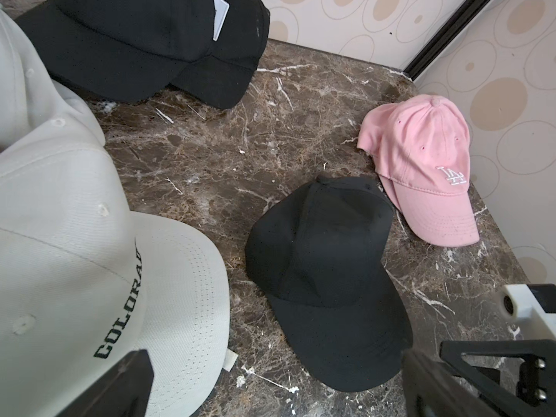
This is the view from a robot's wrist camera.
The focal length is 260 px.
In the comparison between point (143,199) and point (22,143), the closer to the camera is point (22,143).
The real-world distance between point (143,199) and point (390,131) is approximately 372 millimetres.
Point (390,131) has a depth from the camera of 421 millimetres.
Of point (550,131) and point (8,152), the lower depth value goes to point (8,152).
